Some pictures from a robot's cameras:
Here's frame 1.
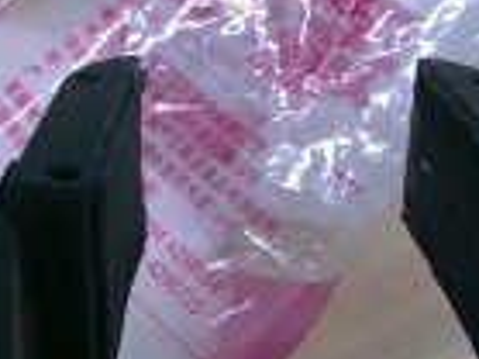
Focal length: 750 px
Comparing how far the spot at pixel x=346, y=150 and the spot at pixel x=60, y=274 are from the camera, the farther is the spot at pixel x=346, y=150.
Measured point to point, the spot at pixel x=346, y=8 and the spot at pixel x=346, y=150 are 3.0 cm apart.
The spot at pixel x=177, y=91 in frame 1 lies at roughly 15.2 cm from the camera.
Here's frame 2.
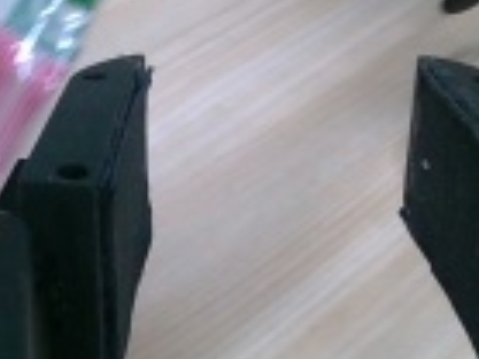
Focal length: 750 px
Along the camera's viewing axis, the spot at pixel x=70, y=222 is 7.6 cm out.
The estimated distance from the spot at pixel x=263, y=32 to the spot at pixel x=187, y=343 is 10.6 cm.
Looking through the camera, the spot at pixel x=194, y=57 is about 23.3 cm away.
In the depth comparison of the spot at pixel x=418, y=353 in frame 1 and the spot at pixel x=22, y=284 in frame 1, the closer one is the spot at pixel x=22, y=284 in frame 1.
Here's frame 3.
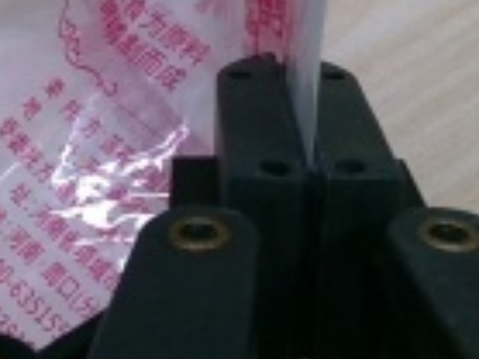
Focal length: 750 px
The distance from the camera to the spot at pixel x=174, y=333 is 6.2 cm.
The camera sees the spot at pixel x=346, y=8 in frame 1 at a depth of 15.2 cm.
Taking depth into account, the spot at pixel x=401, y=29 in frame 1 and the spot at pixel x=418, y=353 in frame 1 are 7.3 cm apart.
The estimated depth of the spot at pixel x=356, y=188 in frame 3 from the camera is 8.1 cm.
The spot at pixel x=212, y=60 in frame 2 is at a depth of 23.4 cm.
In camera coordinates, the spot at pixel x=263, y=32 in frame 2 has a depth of 24.4 cm.
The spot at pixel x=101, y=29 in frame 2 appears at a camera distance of 23.1 cm.
